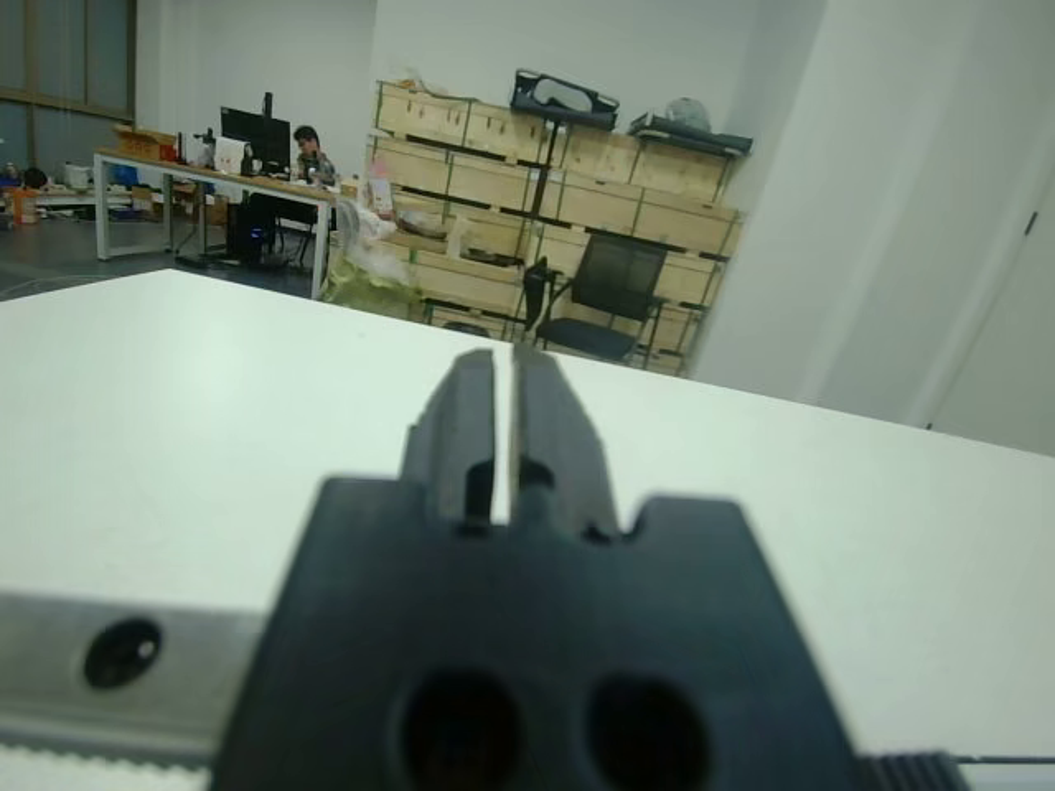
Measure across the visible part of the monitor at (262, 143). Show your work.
Actual size ~ 47.6 cm
Edge pixels: (222, 134), (289, 150)
Apparent size = sqrt((289 - 222)**2 + (150 - 134)**2) = 69 px
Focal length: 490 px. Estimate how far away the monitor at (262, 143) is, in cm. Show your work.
Depth = focal length * actual size / apparent size = 490 * 47.6 / 69 = 338.0 cm
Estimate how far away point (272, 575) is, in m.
0.216
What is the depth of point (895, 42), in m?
2.068
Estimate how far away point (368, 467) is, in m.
0.315
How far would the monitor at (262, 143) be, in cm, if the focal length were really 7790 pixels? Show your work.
Depth = focal length * actual size / apparent size = 7790 * 47.6 / 69 = 5374.0 cm
